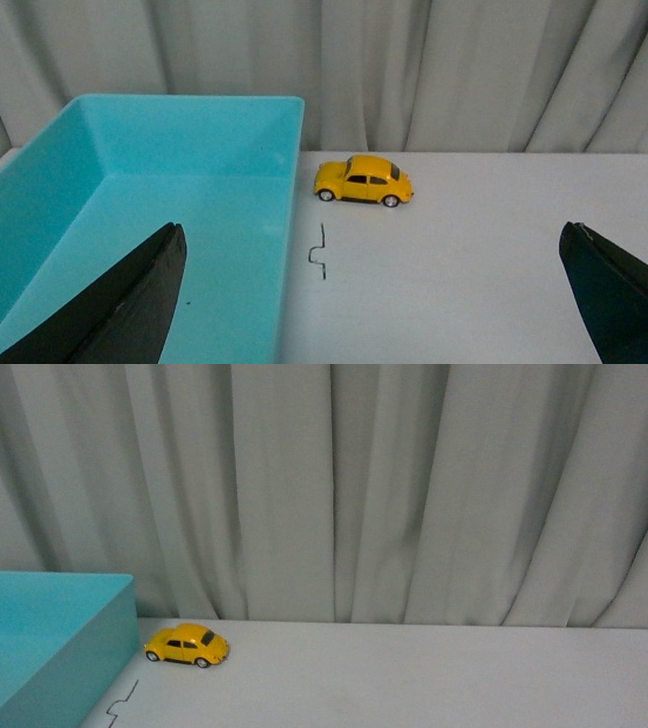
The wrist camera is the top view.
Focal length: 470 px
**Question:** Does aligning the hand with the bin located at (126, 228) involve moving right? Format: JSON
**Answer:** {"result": false}

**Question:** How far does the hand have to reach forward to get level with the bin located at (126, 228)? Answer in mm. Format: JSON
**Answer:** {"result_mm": 278}

